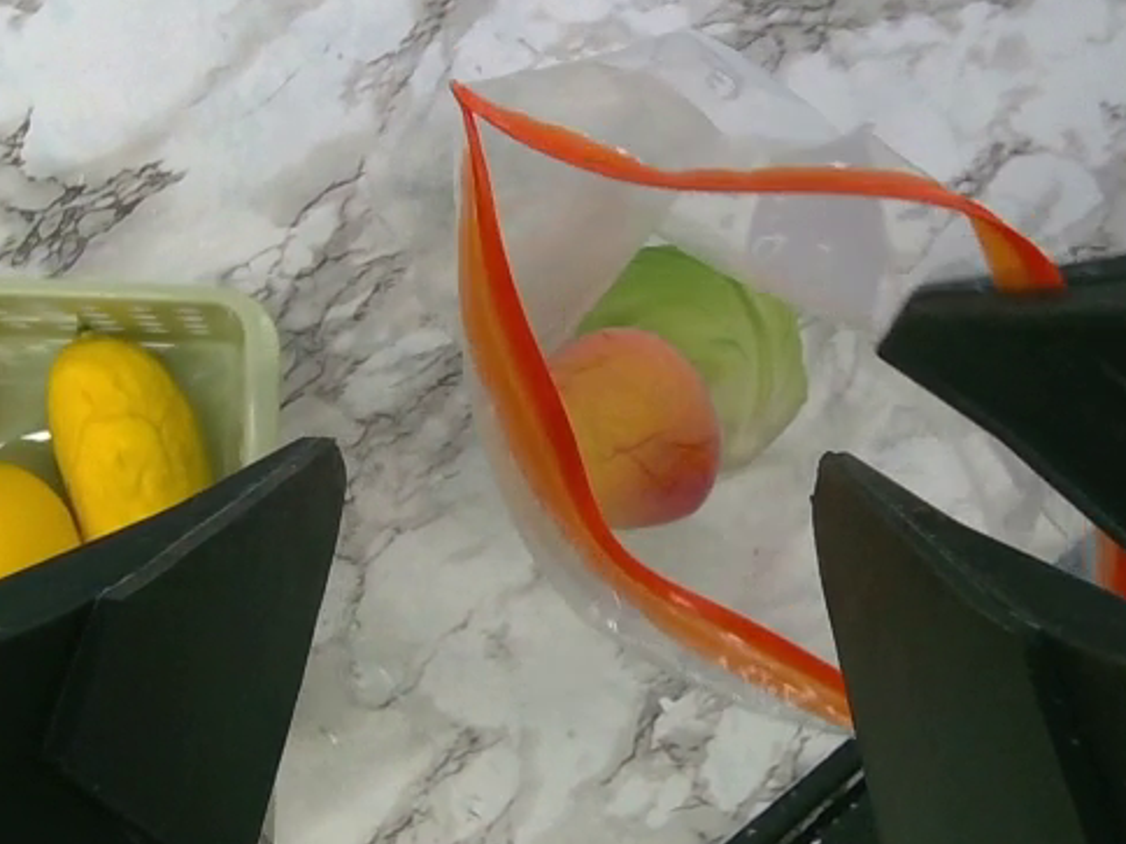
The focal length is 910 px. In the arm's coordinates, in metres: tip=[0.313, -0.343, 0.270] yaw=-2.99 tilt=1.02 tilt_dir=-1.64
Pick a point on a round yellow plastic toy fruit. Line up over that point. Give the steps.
Round yellow plastic toy fruit: at (129, 442)
Spot straight below the gripper: (396, 467)
Gap right in the picture ≈ -0.096 m
Gap up in the picture ≈ 0.010 m
Picture right, in the arm's axes = (cos(yaw), sin(yaw)) = (cos(-2.99), sin(-2.99)) = (-0.989, -0.151)
Picture up, in the arm's axes = (-sin(yaw), cos(yaw)) = (0.151, -0.989)
Move = gap right * picture right + gap up * picture up = -0.096 * (-0.989, -0.151) + 0.010 * (0.151, -0.989) = (0.096, 0.005) m
New position = tip + move = (0.313, -0.343) + (0.096, 0.005) = (0.409, -0.338) m
Distance to move = sqrt(0.096^2 + 0.005^2) = 0.096 m
Already lined up (within 0.02 m)? 0.096 >= 0.02, so no
